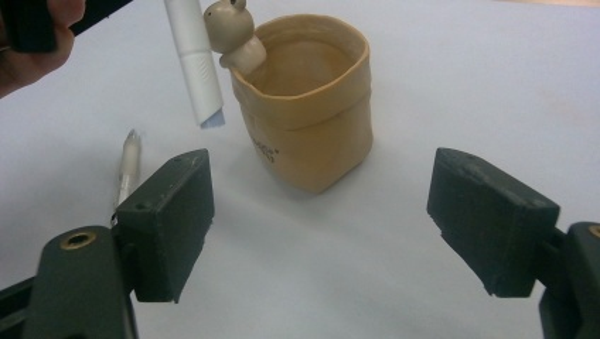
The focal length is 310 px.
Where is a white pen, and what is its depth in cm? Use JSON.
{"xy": [194, 31], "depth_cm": 11.3}
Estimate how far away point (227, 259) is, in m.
0.176
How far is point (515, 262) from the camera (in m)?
0.070
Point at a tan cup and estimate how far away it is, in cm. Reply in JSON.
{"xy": [304, 151], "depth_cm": 15.9}
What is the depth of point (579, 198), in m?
0.160
